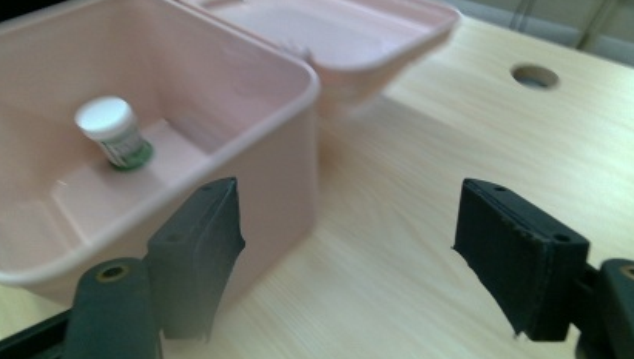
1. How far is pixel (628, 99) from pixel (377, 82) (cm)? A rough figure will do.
30 cm.
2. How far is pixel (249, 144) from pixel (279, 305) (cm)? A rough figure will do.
13 cm.
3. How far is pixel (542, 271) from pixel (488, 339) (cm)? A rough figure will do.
17 cm.
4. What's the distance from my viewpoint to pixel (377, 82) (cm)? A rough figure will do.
23 cm.
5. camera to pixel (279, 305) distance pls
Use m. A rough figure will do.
0.22 m.
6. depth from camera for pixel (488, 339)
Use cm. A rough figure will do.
21 cm.
